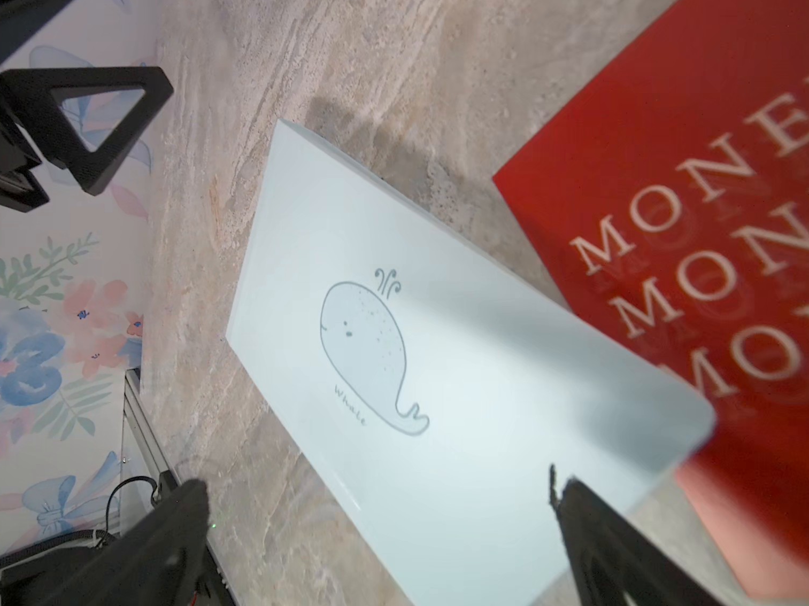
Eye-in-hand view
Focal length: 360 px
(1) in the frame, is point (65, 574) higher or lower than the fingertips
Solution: lower
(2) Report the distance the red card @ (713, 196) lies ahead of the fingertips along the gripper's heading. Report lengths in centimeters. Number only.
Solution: 4.0
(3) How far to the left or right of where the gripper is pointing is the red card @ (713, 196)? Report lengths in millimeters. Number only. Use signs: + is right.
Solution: +90
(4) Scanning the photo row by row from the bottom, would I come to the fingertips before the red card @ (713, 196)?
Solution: yes
